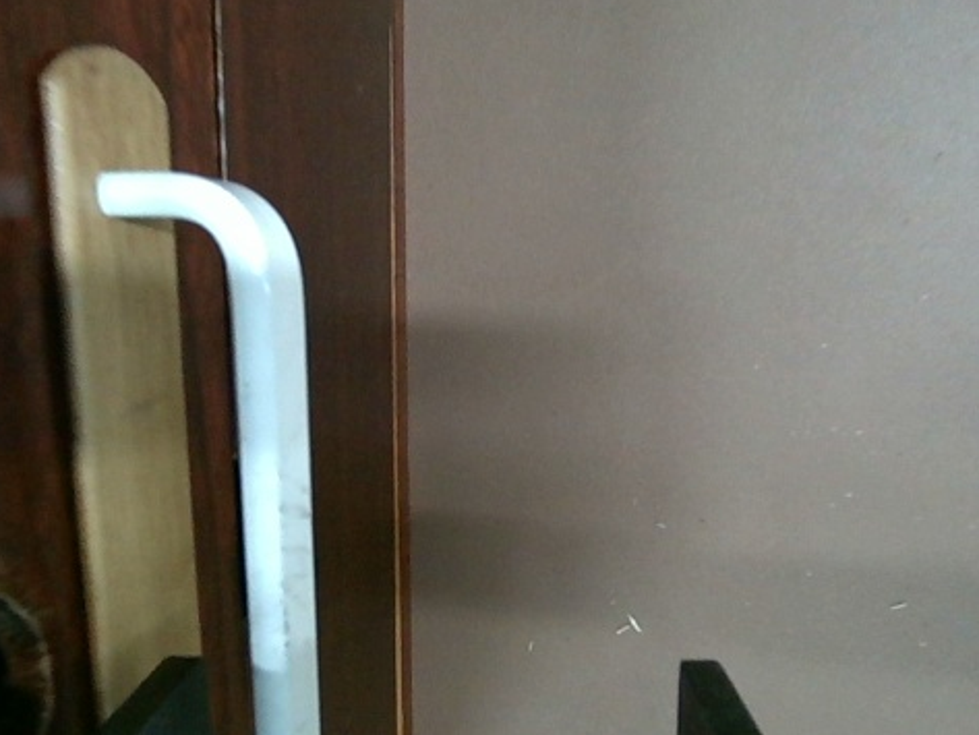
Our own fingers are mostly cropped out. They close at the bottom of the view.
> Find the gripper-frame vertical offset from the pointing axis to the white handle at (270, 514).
Up by 44 millimetres.
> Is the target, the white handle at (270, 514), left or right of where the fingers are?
Left.
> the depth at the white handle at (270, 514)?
140 millimetres.
